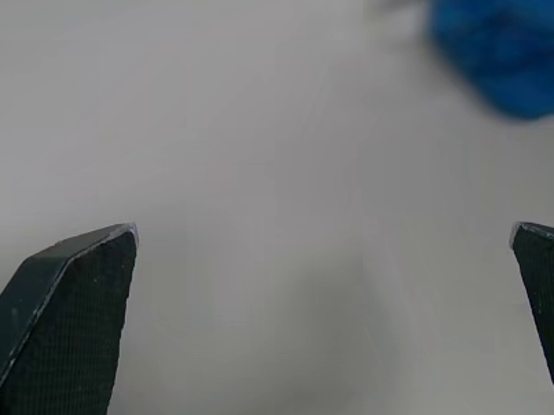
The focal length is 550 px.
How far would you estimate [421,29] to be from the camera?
0.840 ft

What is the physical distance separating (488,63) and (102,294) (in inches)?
7.45

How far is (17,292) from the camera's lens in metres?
0.07

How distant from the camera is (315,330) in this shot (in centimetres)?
15.1

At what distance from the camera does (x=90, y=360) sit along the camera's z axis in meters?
0.08

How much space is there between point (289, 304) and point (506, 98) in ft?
0.42

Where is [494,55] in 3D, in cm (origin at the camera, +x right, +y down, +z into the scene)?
(8.6, -6.1, 21.5)

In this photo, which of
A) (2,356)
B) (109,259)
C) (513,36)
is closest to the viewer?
(2,356)

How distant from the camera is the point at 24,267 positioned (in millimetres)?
73

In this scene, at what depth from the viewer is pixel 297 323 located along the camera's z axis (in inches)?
6.00

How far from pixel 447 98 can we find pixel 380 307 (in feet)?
0.36

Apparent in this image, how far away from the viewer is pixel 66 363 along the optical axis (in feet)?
0.23

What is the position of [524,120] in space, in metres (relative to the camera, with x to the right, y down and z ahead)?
(0.099, -0.035, 0.218)

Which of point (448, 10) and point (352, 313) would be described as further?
point (448, 10)

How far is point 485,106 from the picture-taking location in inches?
8.80

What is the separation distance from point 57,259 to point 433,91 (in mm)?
192

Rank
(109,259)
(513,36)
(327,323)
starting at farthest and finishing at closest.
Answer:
(513,36) > (327,323) > (109,259)

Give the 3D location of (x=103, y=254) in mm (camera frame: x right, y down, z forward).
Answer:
(-27, 7, 85)

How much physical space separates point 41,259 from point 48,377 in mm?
17

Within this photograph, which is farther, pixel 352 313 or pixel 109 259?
pixel 352 313

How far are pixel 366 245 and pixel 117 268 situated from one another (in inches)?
3.91

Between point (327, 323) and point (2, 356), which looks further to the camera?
point (327, 323)

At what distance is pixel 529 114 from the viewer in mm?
213
